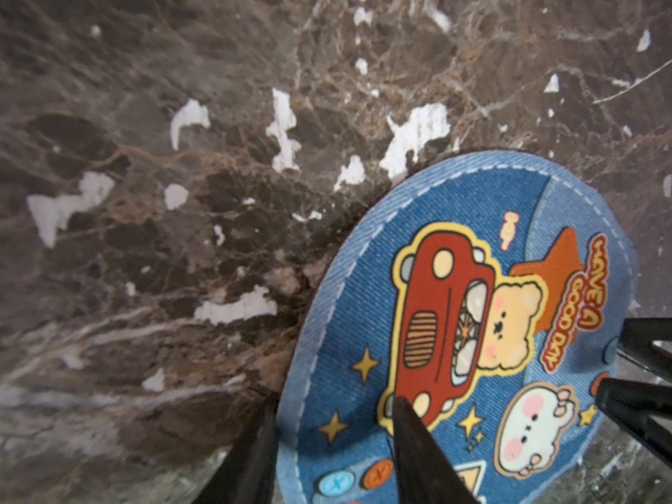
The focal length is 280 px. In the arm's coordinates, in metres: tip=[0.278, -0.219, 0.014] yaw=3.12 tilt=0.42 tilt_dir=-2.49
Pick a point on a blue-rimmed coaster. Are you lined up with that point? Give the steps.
Blue-rimmed coaster: pixel (476, 291)
Going straight down, the gripper lands at: (335, 409)
Offset right in the picture ≈ 0.058 m
Offset up in the picture ≈ 0.032 m
Picture right, in the arm's axes = (cos(yaw), sin(yaw)) = (cos(3.12), sin(3.12)) = (-1.000, 0.022)
Picture up, in the arm's axes = (-sin(yaw), cos(yaw)) = (-0.022, -1.000)
Move = offset right × picture right + offset up × picture up = 0.058 × (-1.000, 0.022) + 0.032 × (-0.022, -1.000) = (-0.059, -0.031) m
Goal = tip + move = (0.278, -0.219) + (-0.059, -0.031) = (0.219, -0.250) m
Distance to move = √((-0.059)² + (-0.031)²) = 0.067 m
Lined up (within 0.02 m)? 0.067 ≥ 0.02, so no
